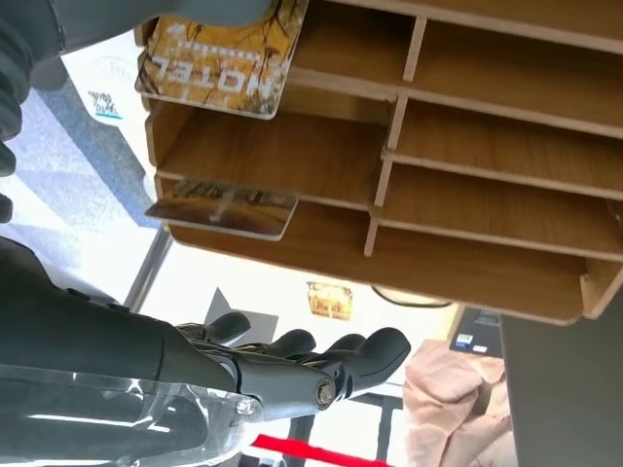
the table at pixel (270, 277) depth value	52.8 cm
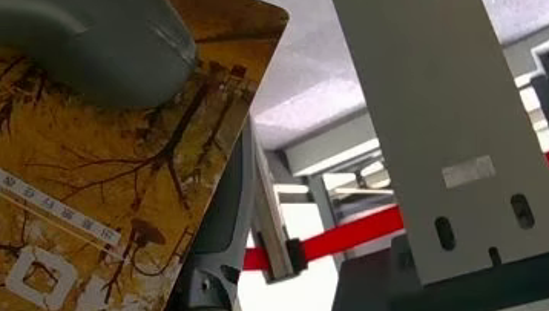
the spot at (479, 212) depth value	93.2 cm
